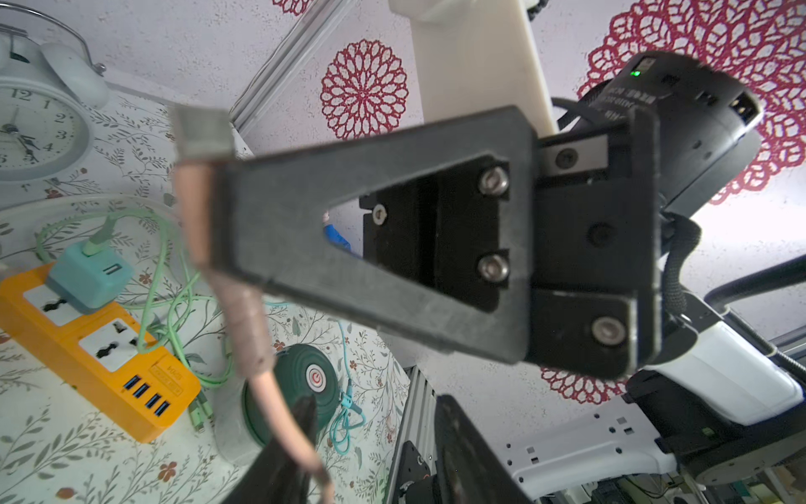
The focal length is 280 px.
If the items were listed from top to bottom as they appear in the image, would the alarm clock come before the orange power strip? Answer: yes
As the wrist camera sees it, which direction, left or right, takes the gripper away from contact with the orange power strip? Answer: right
